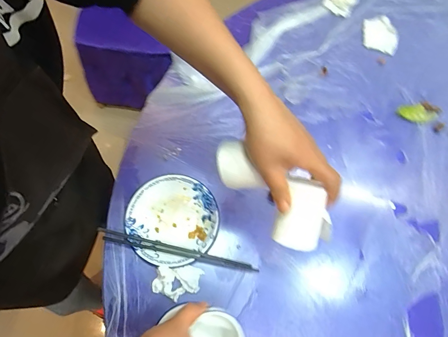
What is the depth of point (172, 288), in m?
0.50
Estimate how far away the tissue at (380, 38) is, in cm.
71.2
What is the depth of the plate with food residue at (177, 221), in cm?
55.0
